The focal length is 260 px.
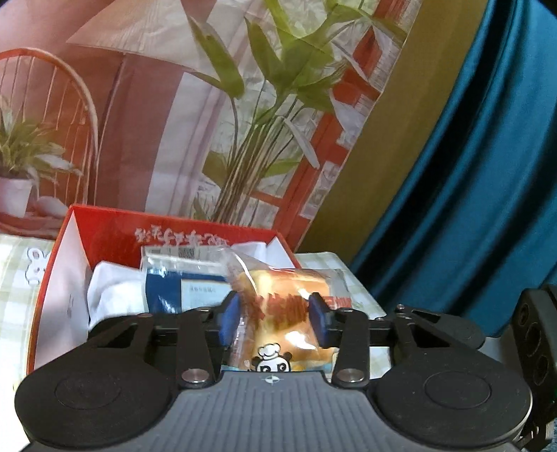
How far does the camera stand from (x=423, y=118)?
624 millimetres

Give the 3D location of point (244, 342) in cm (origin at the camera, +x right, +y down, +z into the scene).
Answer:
(-1.9, 6.7, 14.2)

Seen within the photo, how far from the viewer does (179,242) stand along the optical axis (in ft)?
1.128

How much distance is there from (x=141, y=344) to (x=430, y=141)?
79.5 centimetres

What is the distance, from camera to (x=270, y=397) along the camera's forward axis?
51 mm

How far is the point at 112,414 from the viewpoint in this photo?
0.037 meters

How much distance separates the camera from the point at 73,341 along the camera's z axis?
0.190 metres

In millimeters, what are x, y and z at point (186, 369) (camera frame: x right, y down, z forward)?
(-24, 38, 60)

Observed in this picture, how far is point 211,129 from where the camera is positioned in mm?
439

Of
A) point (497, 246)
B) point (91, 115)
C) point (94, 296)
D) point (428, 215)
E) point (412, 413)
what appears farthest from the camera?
point (428, 215)

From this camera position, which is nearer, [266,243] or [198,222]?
[198,222]

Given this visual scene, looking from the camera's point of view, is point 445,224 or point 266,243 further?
point 445,224

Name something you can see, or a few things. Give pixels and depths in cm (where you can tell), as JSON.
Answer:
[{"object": "blue curtain", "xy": [471, 191], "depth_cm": 45.7}, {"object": "white cloth", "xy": [112, 289], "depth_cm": 23.8}, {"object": "bagged bread bun", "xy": [281, 314], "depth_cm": 14.4}, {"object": "open red box", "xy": [112, 237], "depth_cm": 29.6}, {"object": "green checked tablecloth", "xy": [13, 279]}, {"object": "blue packet", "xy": [179, 282], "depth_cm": 25.8}]

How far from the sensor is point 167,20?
0.293 m

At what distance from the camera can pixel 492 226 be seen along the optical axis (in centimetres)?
40.7

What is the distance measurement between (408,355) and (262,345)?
92mm

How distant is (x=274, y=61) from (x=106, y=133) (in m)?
0.317

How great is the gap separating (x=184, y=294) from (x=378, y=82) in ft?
1.796
